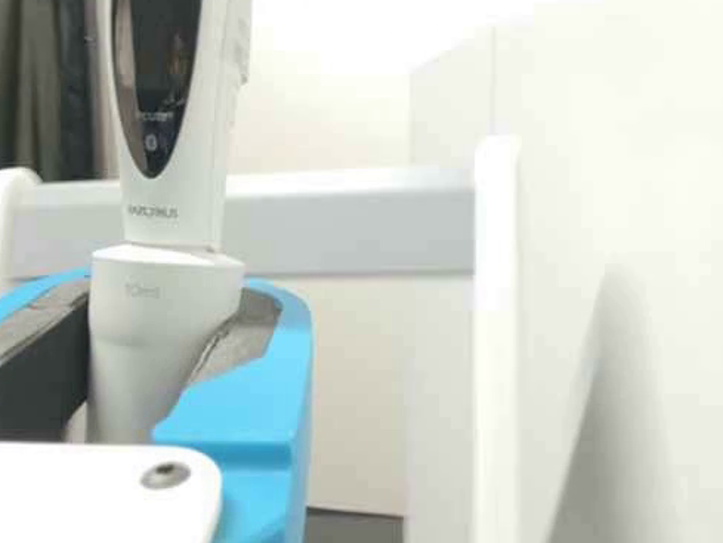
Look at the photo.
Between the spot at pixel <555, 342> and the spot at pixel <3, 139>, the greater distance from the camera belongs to the spot at pixel <3, 139>.
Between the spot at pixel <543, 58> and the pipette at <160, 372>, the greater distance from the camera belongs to the spot at pixel <543, 58>.
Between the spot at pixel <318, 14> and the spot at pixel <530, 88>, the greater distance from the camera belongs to the spot at pixel <318, 14>.
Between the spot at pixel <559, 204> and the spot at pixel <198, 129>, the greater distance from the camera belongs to the spot at pixel <559, 204>.
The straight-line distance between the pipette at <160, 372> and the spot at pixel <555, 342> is 286 millimetres.
